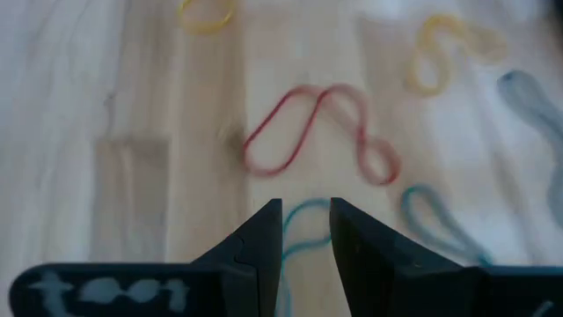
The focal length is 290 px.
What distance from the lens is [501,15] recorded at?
27.0 centimetres

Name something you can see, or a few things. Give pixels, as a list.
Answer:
- teal band (303, 231)
- red band (307, 132)

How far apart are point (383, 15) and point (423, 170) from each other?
0.447 feet

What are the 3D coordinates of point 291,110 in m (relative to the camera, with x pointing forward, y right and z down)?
(0.186, 0.005, -0.033)

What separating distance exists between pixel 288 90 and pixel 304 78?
16 mm

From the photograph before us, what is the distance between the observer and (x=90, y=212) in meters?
0.141

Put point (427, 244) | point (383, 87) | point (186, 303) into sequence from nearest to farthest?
1. point (186, 303)
2. point (427, 244)
3. point (383, 87)

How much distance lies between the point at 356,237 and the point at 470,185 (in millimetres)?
159

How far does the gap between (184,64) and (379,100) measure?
13.5 centimetres

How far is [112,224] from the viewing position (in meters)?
0.141

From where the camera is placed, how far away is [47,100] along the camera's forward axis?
0.508 ft

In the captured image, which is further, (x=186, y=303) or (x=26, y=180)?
(x=26, y=180)

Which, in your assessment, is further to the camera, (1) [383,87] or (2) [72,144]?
(1) [383,87]

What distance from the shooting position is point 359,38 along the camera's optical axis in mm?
221

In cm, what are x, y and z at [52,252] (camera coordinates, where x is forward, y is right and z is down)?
(13.2, -10.8, 4.2)

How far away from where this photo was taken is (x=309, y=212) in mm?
165

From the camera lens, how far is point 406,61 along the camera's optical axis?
223 millimetres

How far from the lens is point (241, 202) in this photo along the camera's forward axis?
15.8 cm
